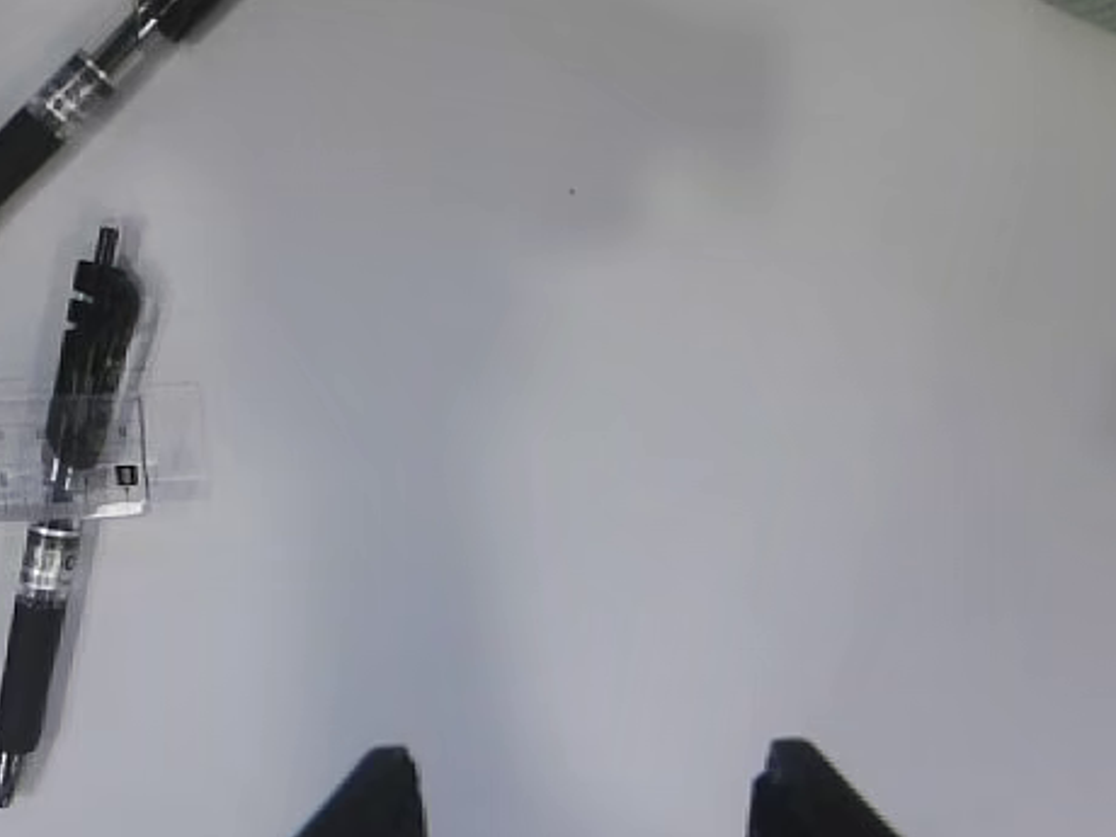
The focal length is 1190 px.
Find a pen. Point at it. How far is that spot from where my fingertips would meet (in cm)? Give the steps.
Where the fingertips would meet: at (580, 780), depth: about 12.1 cm
Pen: at (105, 309), depth: about 28.9 cm
Ahead = object depth - fingertip depth = 28.9 - 12.1 = 16.8 cm
Right of the fingertips: about -11.6 cm
Down from the fingertips: about -7.9 cm
Distance = sqrt(ahead^2 + right^2 + down^2) = sqrt(16.8^2 + (-11.6)^2 + (-7.9)^2) = 21.9 cm
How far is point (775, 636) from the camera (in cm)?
31.5
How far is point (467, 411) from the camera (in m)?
0.31
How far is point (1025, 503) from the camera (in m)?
0.31
